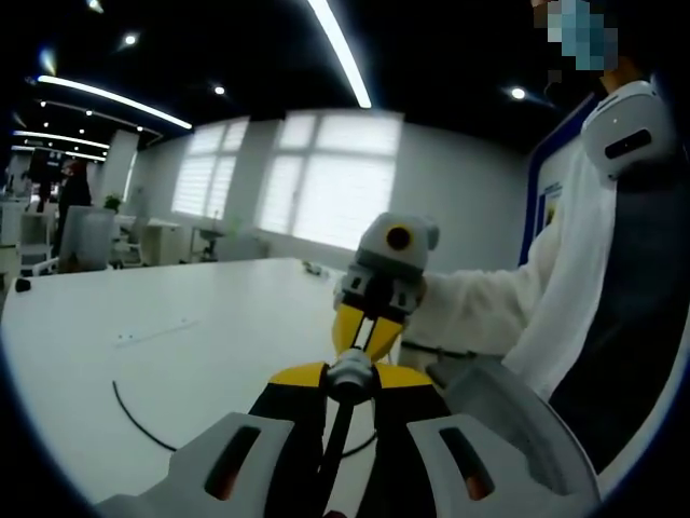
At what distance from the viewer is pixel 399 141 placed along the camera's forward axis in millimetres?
2285

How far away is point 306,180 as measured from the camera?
257.6 cm

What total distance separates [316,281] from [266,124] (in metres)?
2.56

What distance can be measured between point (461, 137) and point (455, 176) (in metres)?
0.52

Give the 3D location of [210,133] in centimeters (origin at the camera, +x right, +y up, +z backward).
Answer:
(-235.1, 217.3, -293.8)

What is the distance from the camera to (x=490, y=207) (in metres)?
2.08

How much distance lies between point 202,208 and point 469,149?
150.36 inches

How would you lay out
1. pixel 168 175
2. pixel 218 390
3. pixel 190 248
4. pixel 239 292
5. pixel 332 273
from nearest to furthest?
pixel 218 390 < pixel 239 292 < pixel 332 273 < pixel 190 248 < pixel 168 175

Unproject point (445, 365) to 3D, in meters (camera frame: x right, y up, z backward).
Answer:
(0.580, -0.622, -1.161)

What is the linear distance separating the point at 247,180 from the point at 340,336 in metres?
3.16

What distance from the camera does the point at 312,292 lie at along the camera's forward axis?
118.0 cm

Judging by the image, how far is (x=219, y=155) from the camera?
9.490 ft

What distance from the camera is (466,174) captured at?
212.7 cm

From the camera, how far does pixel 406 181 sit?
7.540 ft

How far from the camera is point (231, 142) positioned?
2831 millimetres

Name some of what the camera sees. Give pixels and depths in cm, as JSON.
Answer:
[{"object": "gland", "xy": [350, 375], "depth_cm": 9.0}]

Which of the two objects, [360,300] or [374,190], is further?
[374,190]

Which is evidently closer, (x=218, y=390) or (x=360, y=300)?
(x=360, y=300)
